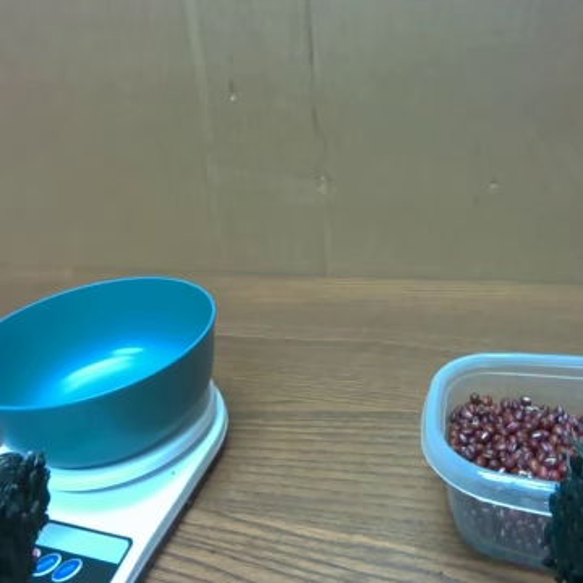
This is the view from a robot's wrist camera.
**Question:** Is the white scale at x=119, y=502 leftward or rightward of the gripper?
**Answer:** left

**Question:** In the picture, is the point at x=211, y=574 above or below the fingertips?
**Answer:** below

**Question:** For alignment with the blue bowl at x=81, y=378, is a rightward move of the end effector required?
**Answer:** no

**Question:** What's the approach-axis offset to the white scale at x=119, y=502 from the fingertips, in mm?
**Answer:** approximately 162 mm

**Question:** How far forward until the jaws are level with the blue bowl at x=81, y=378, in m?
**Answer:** approximately 0.271 m

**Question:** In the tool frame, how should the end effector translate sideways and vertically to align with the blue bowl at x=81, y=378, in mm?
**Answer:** 177 mm left, then 162 mm down

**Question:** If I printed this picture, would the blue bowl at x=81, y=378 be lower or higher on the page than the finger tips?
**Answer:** higher

